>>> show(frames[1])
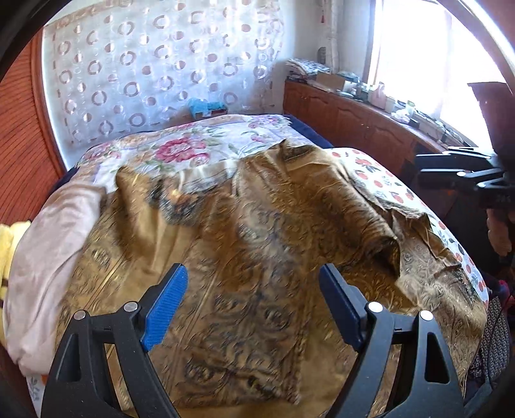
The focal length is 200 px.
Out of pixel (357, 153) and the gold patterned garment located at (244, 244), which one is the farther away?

pixel (357, 153)

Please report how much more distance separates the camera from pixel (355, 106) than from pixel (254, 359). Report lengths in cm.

109.2

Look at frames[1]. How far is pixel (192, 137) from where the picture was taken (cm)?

99.9

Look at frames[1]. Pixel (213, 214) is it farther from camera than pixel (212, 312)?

yes

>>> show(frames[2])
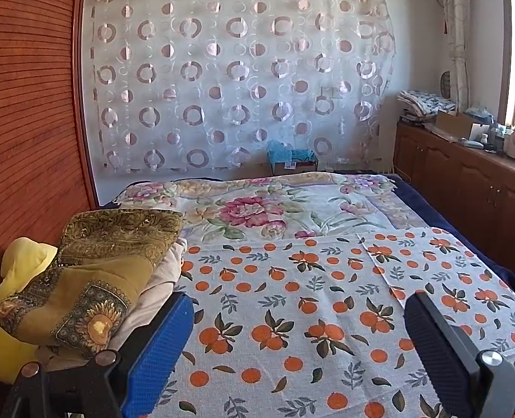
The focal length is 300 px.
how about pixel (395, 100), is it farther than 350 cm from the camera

no

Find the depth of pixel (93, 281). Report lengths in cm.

31.6

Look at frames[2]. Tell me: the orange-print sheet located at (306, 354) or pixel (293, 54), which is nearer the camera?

orange-print sheet located at (306, 354)

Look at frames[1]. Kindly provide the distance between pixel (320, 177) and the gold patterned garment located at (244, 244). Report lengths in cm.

14.5

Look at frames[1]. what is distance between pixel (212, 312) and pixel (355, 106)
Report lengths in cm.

163.4

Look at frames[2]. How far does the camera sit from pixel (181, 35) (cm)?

177.2

